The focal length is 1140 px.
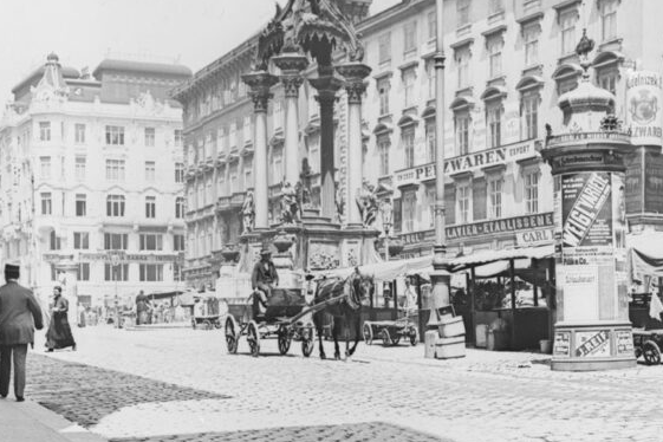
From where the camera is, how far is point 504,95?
164 ft

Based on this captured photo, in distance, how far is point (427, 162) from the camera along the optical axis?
55.9m

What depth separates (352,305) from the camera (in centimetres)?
2290

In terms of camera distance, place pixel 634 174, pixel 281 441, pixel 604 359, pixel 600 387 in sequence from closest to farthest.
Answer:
pixel 281 441, pixel 600 387, pixel 604 359, pixel 634 174

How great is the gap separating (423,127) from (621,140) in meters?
37.1

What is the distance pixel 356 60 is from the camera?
39.3 m

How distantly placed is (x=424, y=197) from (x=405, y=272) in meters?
25.0

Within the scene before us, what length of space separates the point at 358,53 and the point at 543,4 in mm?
12375

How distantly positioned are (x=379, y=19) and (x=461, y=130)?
9.64 meters

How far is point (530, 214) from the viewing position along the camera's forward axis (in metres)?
47.6

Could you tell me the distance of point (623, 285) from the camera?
1932cm

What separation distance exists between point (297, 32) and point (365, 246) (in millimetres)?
7426

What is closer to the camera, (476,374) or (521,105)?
(476,374)

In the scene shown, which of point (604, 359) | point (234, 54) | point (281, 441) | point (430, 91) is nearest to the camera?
point (281, 441)

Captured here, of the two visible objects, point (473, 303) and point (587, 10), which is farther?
point (587, 10)

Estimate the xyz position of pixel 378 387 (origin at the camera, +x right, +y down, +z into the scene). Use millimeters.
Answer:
(687, 2416, 16607)

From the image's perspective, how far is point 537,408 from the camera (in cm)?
1313

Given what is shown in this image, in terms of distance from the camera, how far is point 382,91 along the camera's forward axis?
2363 inches

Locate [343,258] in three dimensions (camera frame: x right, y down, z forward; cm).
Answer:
(39, 123, 3765)

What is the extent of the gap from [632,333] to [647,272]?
4095 millimetres

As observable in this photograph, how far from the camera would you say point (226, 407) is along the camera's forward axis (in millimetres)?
13554

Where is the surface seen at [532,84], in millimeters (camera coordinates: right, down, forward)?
(8470, -5758, 48345)

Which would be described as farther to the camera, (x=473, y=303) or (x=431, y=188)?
(x=431, y=188)
